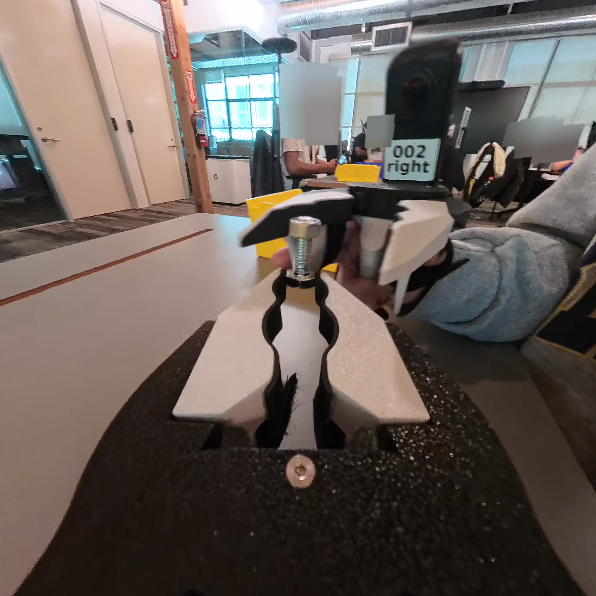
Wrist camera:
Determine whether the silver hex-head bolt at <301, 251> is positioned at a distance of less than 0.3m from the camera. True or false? true
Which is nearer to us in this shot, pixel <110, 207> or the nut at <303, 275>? nut at <303, 275>
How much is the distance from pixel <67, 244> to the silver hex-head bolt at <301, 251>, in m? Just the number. 3.32
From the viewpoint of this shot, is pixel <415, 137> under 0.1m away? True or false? false
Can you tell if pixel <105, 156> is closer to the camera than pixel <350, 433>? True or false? false
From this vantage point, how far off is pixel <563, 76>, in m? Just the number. 4.36
